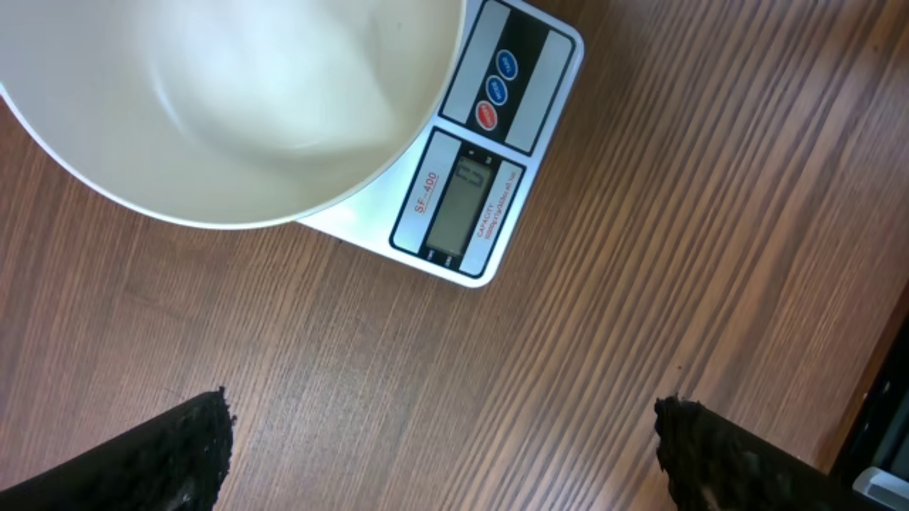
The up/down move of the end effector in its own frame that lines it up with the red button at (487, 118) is 3.0 centimetres up.
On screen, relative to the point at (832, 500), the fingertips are higher.
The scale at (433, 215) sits 16.6 centimetres from the gripper's fingertips.
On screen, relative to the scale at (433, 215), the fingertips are lower.
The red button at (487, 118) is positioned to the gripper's right.
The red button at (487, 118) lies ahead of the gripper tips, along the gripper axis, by 18.4 centimetres.
